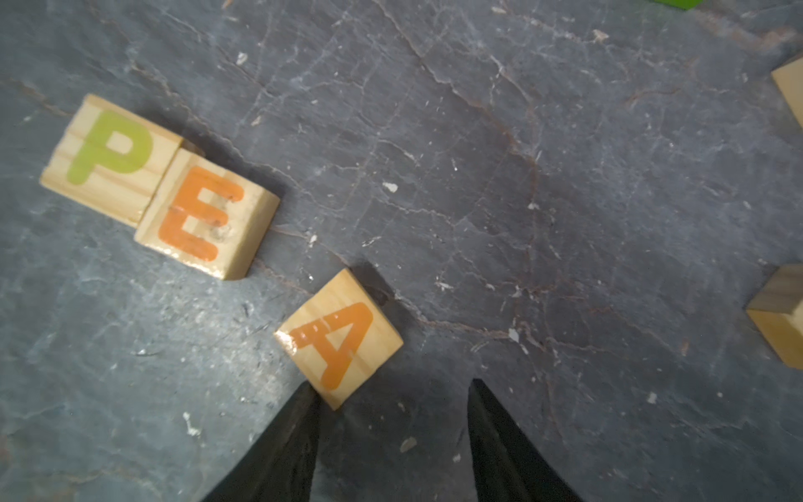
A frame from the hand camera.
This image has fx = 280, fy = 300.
need width of the block
(Unit: millimetres) 30
What distance is the block from the camera at? (Unit: millimetres) 89
